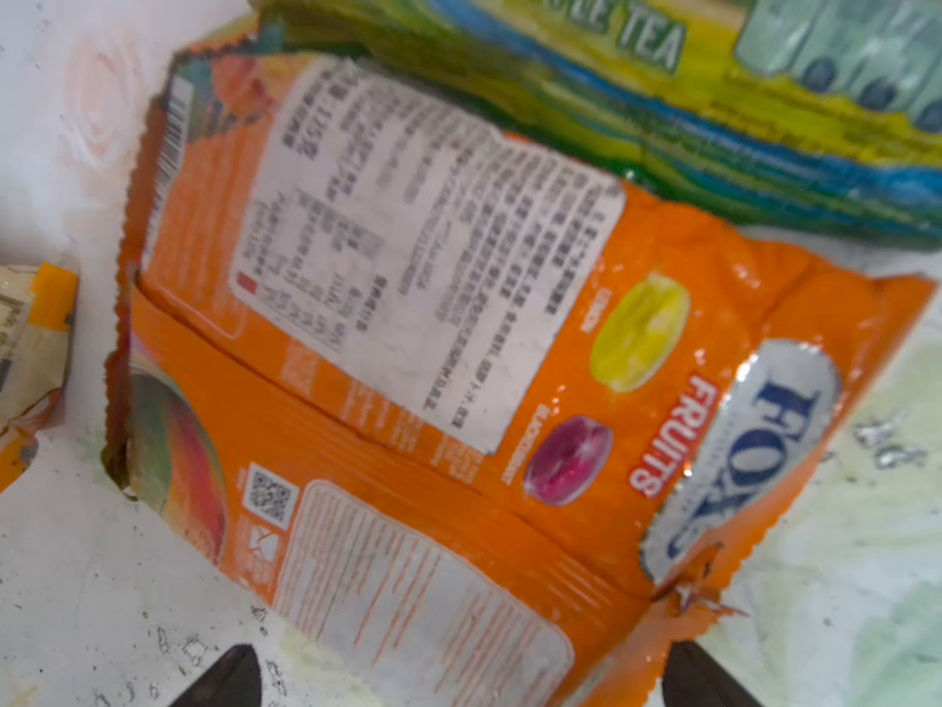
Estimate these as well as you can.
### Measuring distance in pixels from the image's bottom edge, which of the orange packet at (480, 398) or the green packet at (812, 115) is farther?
the green packet

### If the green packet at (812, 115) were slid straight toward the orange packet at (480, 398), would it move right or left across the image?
left

